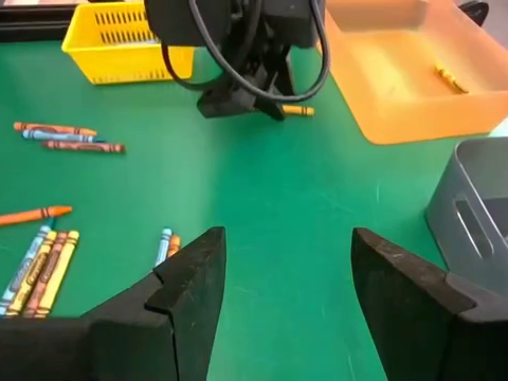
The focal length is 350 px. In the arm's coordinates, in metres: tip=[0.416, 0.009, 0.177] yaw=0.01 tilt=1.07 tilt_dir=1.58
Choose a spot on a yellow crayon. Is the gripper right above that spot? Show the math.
Yellow crayon: at (48, 300)
Going straight down, the gripper lands at: (277, 376)
Gap right in the picture ≈ -0.177 m
Gap up in the picture ≈ 0.049 m
Picture right, in the arm's axes = (cos(yaw), sin(yaw)) = (cos(0.01), sin(0.01)) = (1.000, 0.010)
Picture up, in the arm's axes = (-sin(yaw), cos(yaw)) = (-0.010, 1.000)
Move = gap right * picture right + gap up * picture up = -0.177 * (1.000, 0.010) + 0.049 * (-0.010, 1.000) = (-0.177, 0.047) m
Target = tip + move = (0.416, 0.009) + (-0.177, 0.047) = (0.239, 0.056) m
Distance to move = sqrt((-0.177)^2 + 0.047^2) = 0.183 m
Lined up (within 0.02 m)? 0.183 >= 0.02, so no
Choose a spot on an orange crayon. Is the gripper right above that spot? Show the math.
Orange crayon: at (22, 126)
Going straight down, the gripper lands at: (277, 376)
Gap right in the picture ≈ -0.283 m
Gap up in the picture ≈ 0.245 m
Picture right, in the arm's axes = (cos(yaw), sin(yaw)) = (cos(0.01), sin(0.01)) = (1.000, 0.010)
Picture up, in the arm's axes = (-sin(yaw), cos(yaw)) = (-0.010, 1.000)
Move = gap right * picture right + gap up * picture up = -0.283 * (1.000, 0.010) + 0.245 * (-0.010, 1.000) = (-0.285, 0.242) m
Target = tip + move = (0.416, 0.009) + (-0.285, 0.242) = (0.131, 0.251) m
Distance to move = sqrt((-0.285)^2 + 0.242^2) = 0.374 m
Lined up (within 0.02 m)? 0.374 >= 0.02, so no
